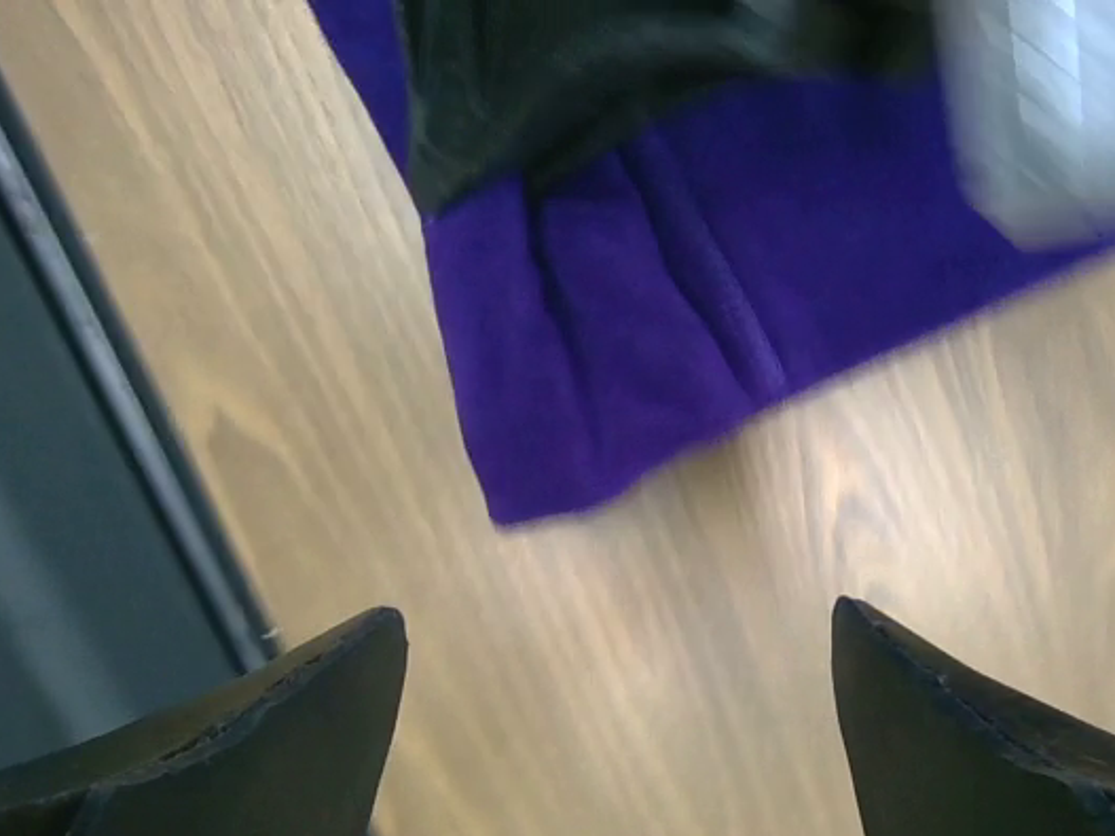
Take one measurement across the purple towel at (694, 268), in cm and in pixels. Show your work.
Real size ≈ 14.4 cm
Edges: (454, 390), (944, 143)
Apparent size = √((944 - 454)² + (390 - 143)²) = 549 px
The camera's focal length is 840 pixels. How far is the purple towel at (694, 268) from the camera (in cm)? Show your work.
Depth = focal length × real size / apparent size = 840 × 14.4 / 549 = 22.0 cm
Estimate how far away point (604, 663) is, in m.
0.27
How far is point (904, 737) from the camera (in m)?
0.11
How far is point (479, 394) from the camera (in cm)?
21.1
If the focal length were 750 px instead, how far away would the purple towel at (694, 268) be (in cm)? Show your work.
Depth = focal length × real size / apparent size = 750 × 14.4 / 549 = 19.7 cm
